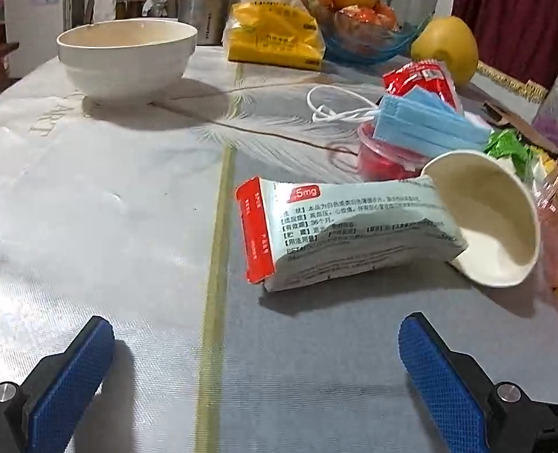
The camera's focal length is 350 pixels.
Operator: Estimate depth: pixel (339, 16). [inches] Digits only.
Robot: 16.9
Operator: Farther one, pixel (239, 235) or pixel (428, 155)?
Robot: pixel (428, 155)
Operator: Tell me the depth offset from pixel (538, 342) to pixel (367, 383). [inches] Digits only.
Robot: -1.0
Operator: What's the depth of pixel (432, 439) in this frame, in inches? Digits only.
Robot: 4.1
